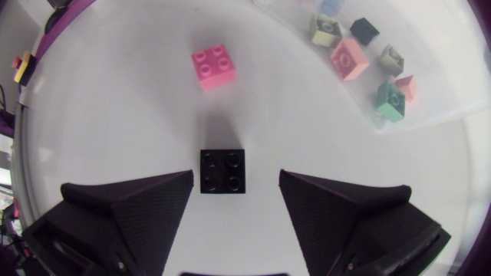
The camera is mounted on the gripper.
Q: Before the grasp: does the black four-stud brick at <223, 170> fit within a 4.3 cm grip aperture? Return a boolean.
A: True
